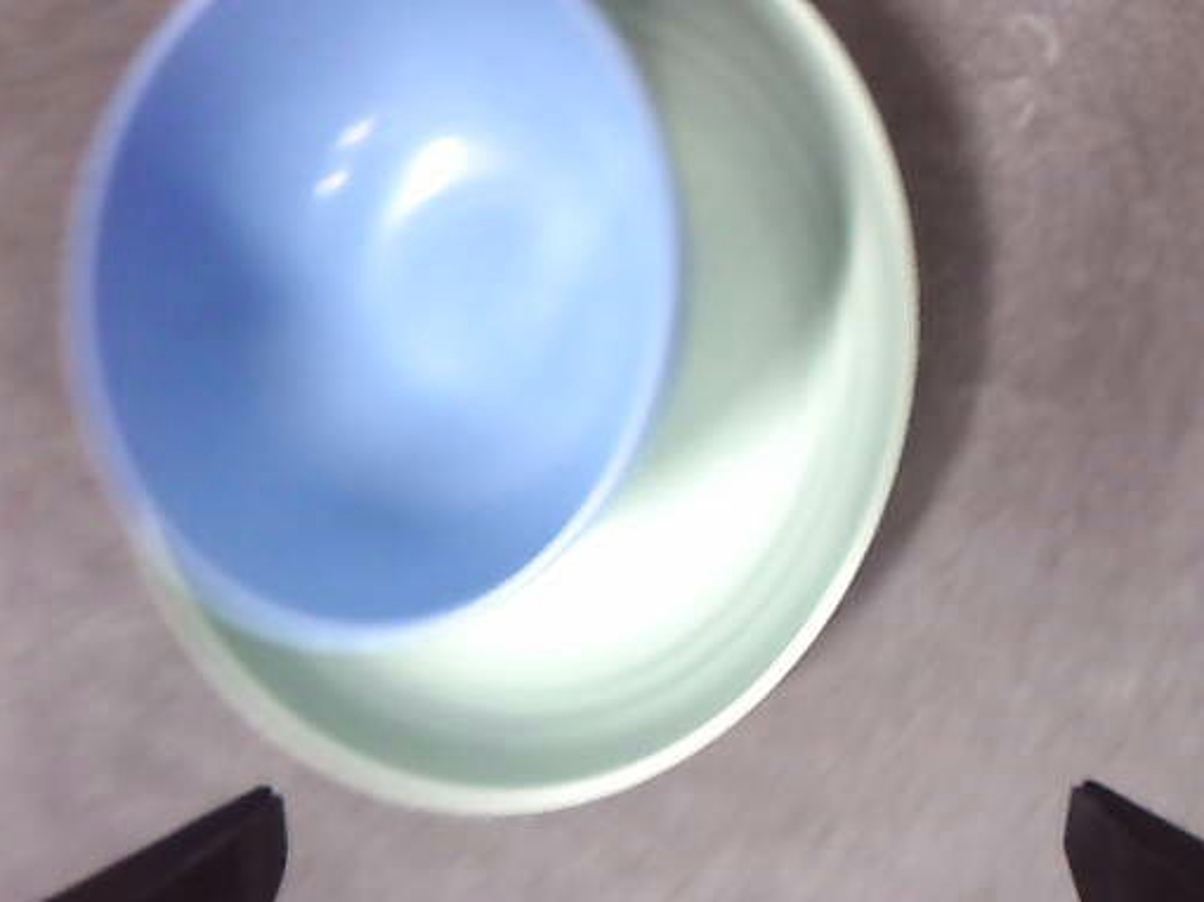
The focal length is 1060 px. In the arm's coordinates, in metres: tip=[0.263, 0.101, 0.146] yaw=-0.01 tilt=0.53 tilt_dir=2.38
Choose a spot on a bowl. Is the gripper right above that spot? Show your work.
Bowl: at (376, 310)
Where the gripper would land: (895, 691)
Error right in the image: about -0.129 m
Error up in the image: about 0.091 m
Image right, in the arm's axes = (cos(yaw), sin(yaw)) = (cos(-0.01), sin(-0.01)) = (1.000, -0.010)
Image up, in the arm's axes = (-sin(yaw), cos(yaw)) = (0.010, 1.000)
Move = error right * image right + error up * image up = -0.129 * (1.000, -0.010) + 0.091 * (0.010, 1.000) = (-0.128, 0.092) m
Goal = tip + move = (0.263, 0.101) + (-0.128, 0.092) = (0.135, 0.193) m
Distance to move = sqrt((-0.128)^2 + 0.092^2) = 0.158 m
Lined up (within 0.02 m)? 0.158 >= 0.02, so no
